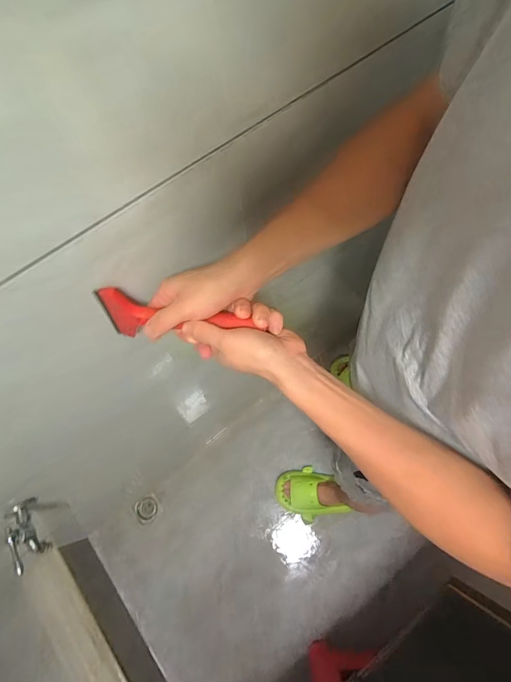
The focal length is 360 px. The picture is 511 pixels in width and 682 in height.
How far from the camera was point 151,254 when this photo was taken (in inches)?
15.68

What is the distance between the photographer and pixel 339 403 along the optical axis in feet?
1.14

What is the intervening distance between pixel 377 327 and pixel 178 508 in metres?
1.18

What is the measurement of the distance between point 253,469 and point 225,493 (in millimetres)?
135

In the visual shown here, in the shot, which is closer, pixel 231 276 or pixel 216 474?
pixel 231 276

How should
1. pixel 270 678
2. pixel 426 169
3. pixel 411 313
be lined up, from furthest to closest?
1. pixel 270 678
2. pixel 411 313
3. pixel 426 169

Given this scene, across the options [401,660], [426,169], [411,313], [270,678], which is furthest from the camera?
[270,678]

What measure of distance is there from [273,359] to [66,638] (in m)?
1.25

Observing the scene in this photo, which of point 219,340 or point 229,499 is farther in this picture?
point 229,499

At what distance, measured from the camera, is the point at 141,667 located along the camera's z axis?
109.0 centimetres

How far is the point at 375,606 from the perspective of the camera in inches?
49.84

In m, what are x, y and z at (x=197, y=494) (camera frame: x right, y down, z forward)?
(-0.214, 0.569, 1.344)

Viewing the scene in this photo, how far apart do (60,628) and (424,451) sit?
4.252 feet

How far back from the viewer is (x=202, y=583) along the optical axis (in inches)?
48.31

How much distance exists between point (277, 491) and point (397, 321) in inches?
41.49

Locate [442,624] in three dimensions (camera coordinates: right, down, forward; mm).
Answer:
(504, 763, 953)

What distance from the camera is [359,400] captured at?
0.35 metres

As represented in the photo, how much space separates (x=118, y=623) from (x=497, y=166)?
149.0cm

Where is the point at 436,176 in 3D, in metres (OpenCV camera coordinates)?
(0.153, -0.138, 0.305)

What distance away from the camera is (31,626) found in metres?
1.07

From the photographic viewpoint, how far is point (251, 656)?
43.56 inches

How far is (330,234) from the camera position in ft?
1.24

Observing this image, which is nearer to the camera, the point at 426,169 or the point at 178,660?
the point at 426,169
